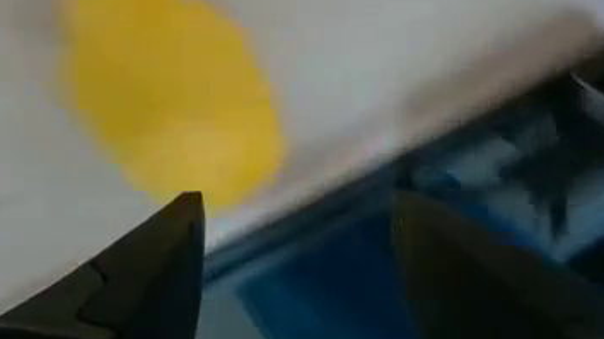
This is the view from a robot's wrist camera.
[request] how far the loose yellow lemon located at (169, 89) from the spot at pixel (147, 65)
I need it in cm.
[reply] 0.7 cm
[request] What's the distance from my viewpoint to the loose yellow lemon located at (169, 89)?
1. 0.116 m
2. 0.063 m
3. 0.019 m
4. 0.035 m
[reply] 1. 0.116 m
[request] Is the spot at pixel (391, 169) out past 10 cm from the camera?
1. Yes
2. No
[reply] 1. Yes
